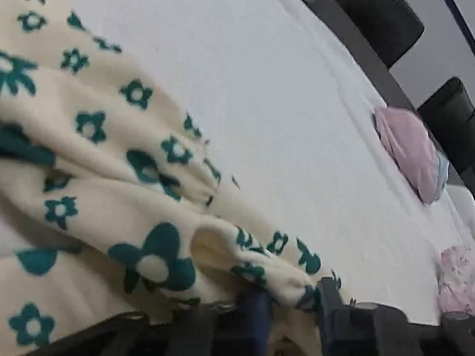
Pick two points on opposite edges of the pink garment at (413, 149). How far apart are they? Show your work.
Real size ≈ 16.7 cm
Edges: (383, 106), (441, 189)
Size in the image = √((441 - 383)² + (189 - 106)²) = 101 px
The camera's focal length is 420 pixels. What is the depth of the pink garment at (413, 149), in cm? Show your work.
Depth = focal length · real size / size in the image = 420 · 16.7 / 101 = 69.4 cm
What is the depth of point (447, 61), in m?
2.945
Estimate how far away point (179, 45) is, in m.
0.275
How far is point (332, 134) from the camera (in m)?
0.457
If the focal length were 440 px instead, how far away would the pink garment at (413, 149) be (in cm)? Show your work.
Depth = focal length · real size / size in the image = 440 · 16.7 / 101 = 72.8 cm
